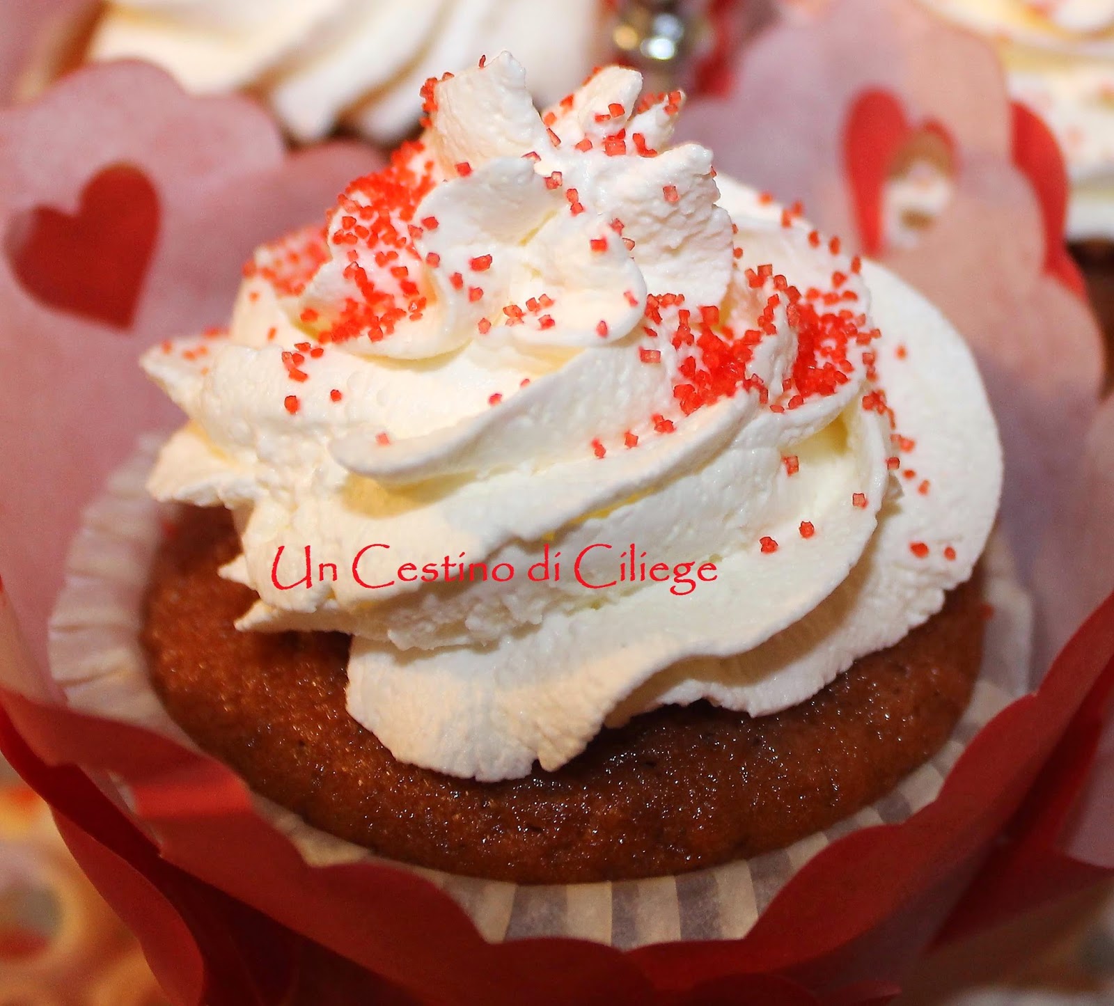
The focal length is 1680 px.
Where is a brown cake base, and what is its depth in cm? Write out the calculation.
Position in the image: (577, 803)
Opposite edges: (170, 710), (918, 763)
Size in the image = √((918 − 170)² + (763 − 710)²) = 750 px
Actual size ≈ 6.0 cm
Distance from the camera = focal length × actual size / size in the image = 1680 × 6.0 / 750 = 13.4 cm
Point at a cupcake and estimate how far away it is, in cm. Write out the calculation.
Position in the image: (569, 508)
Opposite edges: (148, 482), (984, 535)
Size in the image = √((984 − 148)² + (535 − 482)²) = 838 px
Actual size ≈ 6.5 cm
Distance from the camera = focal length × actual size / size in the image = 1680 × 6.5 / 838 = 13.0 cm
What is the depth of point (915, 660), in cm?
14.1
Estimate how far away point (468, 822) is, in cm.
13.0
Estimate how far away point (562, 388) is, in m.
0.125
